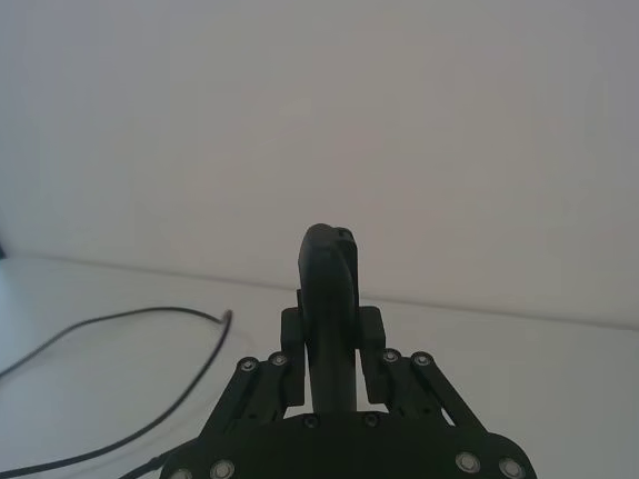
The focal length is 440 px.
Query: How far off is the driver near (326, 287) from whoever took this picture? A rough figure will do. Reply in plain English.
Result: From the viewpoint of this photo, the driver near (326, 287) is 6in away.
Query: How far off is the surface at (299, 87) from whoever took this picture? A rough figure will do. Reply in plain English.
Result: From the viewpoint of this photo, the surface at (299, 87) is 18in away.
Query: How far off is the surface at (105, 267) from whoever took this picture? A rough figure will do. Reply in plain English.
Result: From the viewpoint of this photo, the surface at (105, 267) is 30in away.
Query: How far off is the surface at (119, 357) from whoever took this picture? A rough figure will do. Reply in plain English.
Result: From the viewpoint of this photo, the surface at (119, 357) is 19in away.
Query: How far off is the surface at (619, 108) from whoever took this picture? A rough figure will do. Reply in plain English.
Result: From the viewpoint of this photo, the surface at (619, 108) is 14in away.
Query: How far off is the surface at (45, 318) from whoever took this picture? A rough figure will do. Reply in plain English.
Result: From the viewpoint of this photo, the surface at (45, 318) is 24in away.
